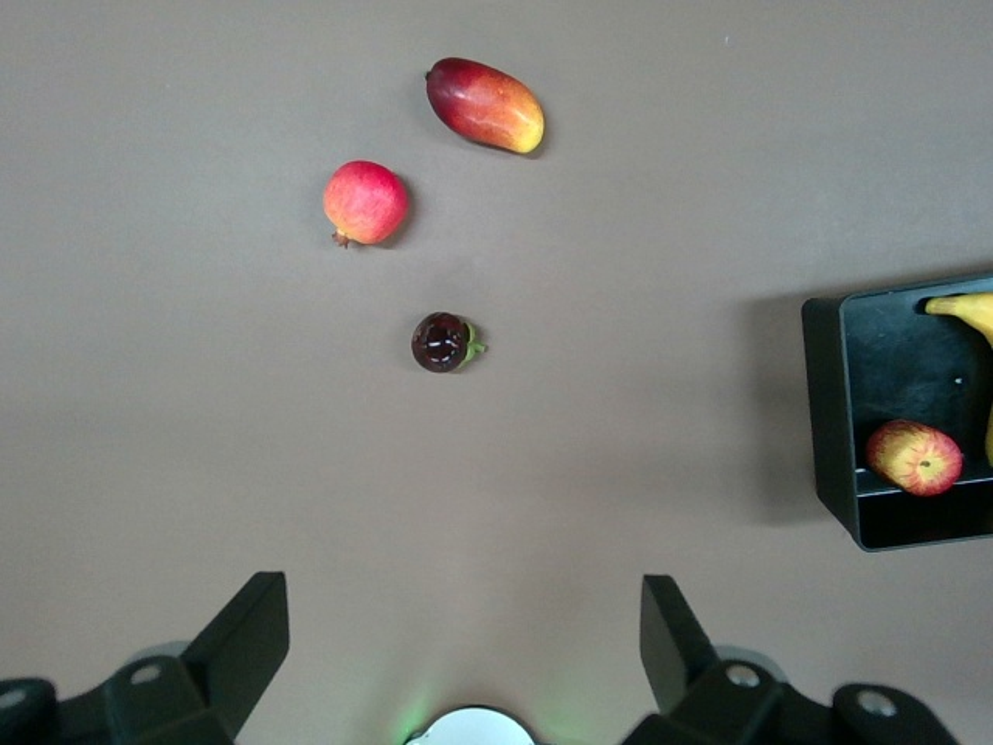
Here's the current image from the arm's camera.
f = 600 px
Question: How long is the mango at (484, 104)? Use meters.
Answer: Approx. 0.121 meters

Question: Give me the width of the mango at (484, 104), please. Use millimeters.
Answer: Approx. 66 millimeters

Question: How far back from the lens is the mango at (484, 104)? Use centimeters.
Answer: Approx. 55.7 centimeters

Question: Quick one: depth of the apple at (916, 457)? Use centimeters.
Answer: Approx. 57.4 centimeters

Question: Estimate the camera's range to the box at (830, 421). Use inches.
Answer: Approx. 22.9 inches

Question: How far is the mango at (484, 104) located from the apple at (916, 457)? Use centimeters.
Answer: Approx. 53.1 centimeters

